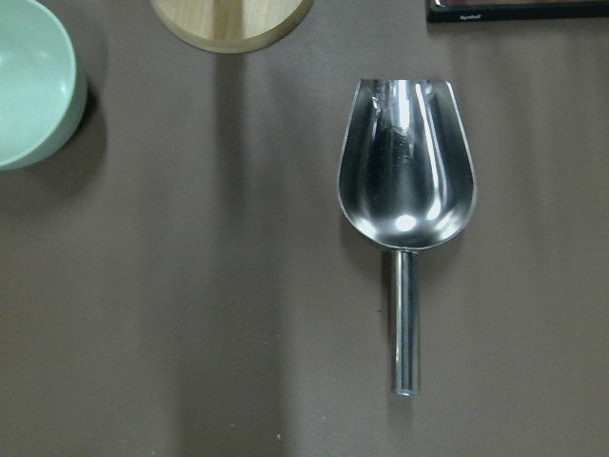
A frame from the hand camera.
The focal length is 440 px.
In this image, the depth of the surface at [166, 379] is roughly 0.342 metres.
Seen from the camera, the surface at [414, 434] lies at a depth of 0.330 metres.
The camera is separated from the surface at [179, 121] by 0.362 metres.
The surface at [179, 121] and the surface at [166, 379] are 0.206 metres apart.
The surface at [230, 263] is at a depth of 0.349 metres.
